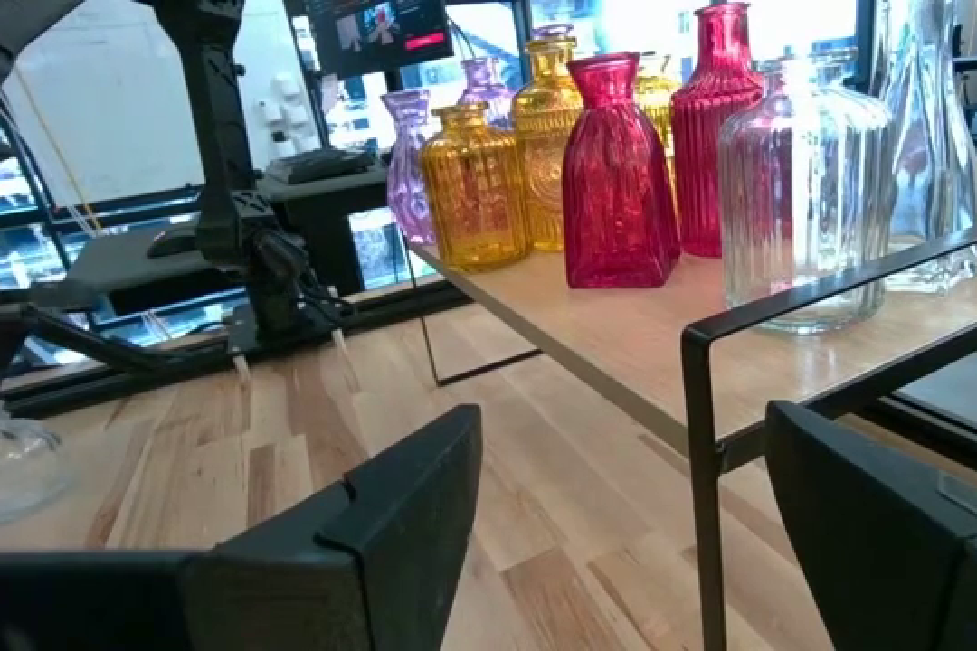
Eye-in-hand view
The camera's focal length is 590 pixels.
Q: Right or left — which way should the gripper go to line up with the yellow vase seen at (x=473, y=152)?
A: Left.
Q: In the frame, is the red vase seen at (x=621, y=243) to the right or to the left of the yellow vase seen at (x=473, y=152)?
A: Right.
Q: do the fingertips undershoot the red vase seen at (x=621, y=243) when the gripper goes 10 inches forward? (Y/N)
A: N.
